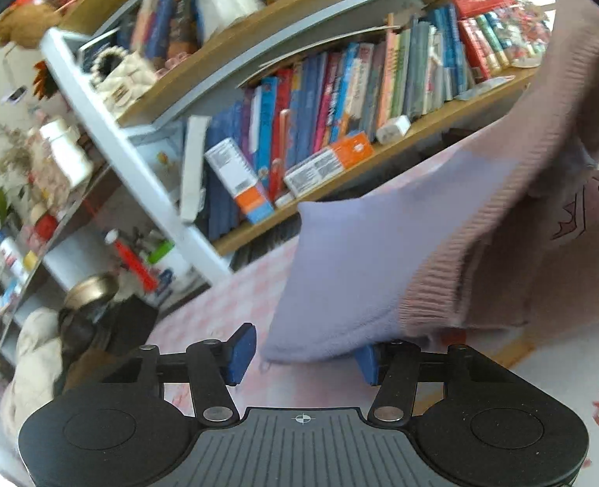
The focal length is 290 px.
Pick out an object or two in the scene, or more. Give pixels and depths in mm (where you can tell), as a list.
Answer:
- mauve-pink knit sweater [510, 231]
- lavender panel [362, 262]
- pink checked tablecloth [233, 309]: 367 mm

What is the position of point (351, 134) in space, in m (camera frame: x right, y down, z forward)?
(0.082, -0.173, 0.436)

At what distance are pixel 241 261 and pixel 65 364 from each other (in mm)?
421

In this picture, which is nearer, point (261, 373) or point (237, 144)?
point (261, 373)

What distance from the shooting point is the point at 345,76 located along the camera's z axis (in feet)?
1.402

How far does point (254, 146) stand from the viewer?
474 mm

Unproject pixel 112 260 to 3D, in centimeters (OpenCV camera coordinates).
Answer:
(-50.6, 3.9, 67.0)

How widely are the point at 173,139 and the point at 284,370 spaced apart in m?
0.613

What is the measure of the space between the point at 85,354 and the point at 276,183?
1.433 feet

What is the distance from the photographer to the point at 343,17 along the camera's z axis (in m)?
0.498

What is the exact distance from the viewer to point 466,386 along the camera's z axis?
6.2cm

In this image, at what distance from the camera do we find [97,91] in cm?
35.5

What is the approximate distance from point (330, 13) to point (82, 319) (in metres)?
0.712

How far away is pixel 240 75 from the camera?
1.853 ft

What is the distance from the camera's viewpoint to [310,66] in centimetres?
42.7

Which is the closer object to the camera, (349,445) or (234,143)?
(349,445)

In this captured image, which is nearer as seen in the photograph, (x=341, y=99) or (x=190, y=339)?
(x=190, y=339)

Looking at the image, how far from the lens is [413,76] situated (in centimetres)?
42.9
